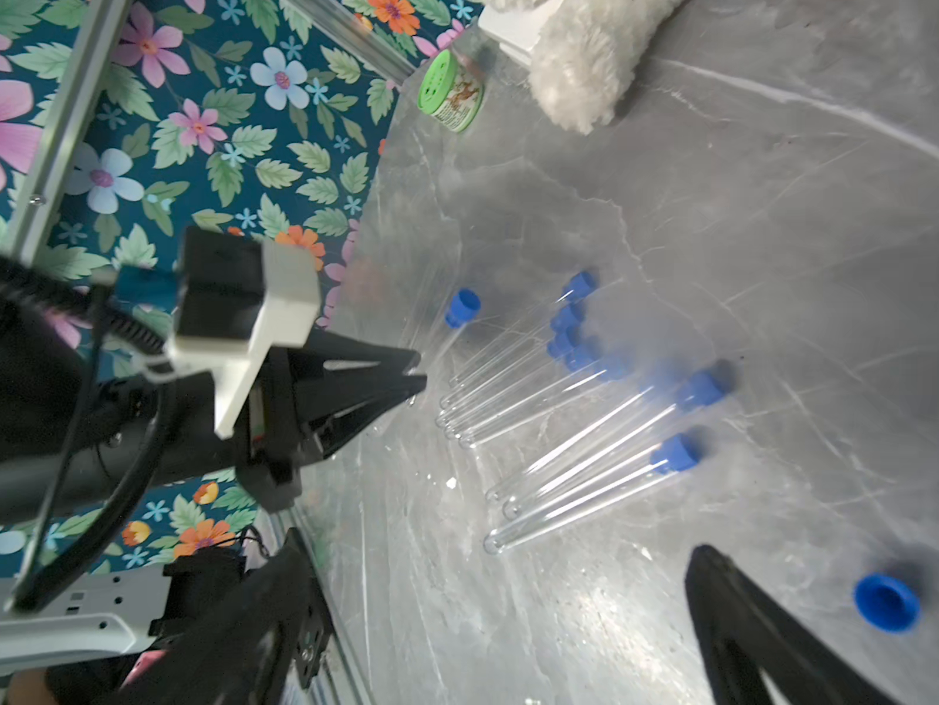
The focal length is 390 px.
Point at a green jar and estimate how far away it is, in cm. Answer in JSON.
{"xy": [449, 98], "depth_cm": 44.8}
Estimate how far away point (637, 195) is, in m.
0.263
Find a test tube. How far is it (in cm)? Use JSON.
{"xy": [672, 456], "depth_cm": 19.4}
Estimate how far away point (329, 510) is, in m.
0.509
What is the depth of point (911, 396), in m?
0.145
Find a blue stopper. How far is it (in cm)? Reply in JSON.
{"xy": [887, 603], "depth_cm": 13.3}
